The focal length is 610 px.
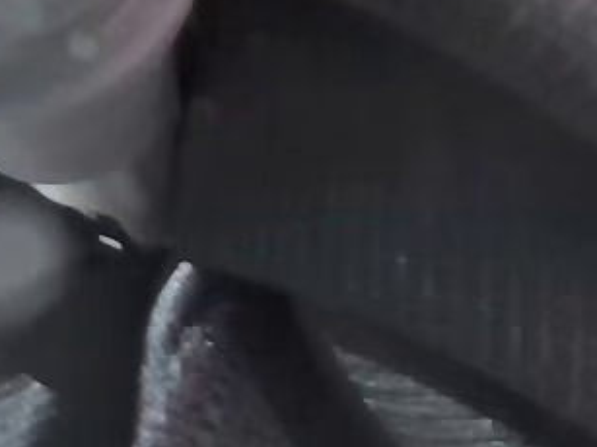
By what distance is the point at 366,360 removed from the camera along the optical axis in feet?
0.226

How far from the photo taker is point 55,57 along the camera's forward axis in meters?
0.051

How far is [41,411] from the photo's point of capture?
0.068 meters

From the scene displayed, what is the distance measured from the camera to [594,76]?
65 millimetres

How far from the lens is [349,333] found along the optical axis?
0.069 m
